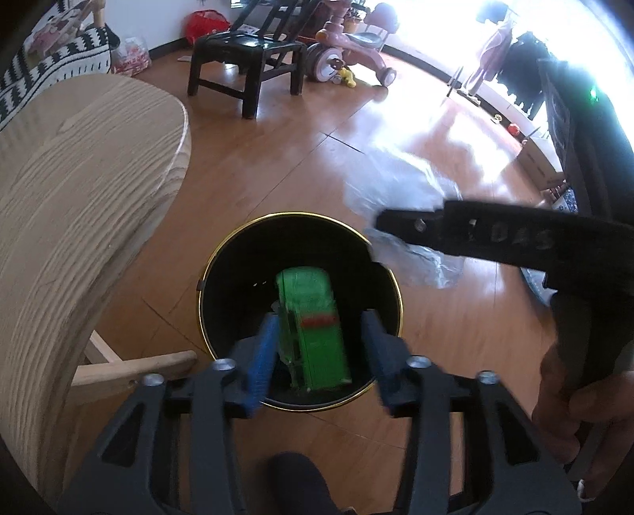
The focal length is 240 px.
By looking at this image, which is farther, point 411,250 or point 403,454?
point 403,454

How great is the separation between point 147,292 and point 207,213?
25.2 cm

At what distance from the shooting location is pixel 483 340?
0.581 meters

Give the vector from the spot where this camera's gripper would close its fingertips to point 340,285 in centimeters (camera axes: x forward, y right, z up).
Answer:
(27.4, 3.9, -1.3)

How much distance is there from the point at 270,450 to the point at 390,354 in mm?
468

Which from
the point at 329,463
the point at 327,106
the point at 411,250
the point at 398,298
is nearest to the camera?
the point at 411,250

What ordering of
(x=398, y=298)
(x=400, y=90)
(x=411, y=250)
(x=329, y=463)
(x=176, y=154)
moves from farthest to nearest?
(x=400, y=90), (x=329, y=463), (x=398, y=298), (x=411, y=250), (x=176, y=154)

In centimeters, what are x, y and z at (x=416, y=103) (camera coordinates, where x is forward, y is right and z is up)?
(127.8, 64.6, 100.2)

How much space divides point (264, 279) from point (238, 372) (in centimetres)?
37.1

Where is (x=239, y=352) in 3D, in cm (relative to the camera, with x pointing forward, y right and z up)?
(8.6, -3.0, -3.7)

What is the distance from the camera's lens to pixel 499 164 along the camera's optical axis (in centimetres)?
124.0

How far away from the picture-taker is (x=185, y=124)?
0.334 ft

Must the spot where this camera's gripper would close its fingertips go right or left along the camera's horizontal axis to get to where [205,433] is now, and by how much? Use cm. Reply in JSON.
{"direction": "left", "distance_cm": 2.8}

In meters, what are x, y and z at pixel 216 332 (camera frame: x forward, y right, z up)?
(0.278, -0.128, -0.097)

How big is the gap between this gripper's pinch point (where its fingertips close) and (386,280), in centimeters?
20.2

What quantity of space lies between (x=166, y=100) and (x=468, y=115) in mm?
2376

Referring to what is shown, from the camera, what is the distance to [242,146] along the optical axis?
2.327 feet

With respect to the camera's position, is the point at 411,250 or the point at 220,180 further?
the point at 220,180

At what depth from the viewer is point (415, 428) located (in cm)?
5.0

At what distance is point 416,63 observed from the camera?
2011 millimetres

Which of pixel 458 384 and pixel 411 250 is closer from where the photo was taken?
pixel 458 384

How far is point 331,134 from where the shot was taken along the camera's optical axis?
83.5 cm

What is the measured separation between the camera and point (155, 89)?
0.382 ft

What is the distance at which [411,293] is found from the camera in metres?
0.600

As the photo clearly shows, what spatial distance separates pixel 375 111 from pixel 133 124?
1205 mm

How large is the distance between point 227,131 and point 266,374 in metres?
0.862

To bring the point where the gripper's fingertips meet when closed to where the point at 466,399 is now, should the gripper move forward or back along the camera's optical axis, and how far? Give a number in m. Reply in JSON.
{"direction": "back", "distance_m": 0.072}
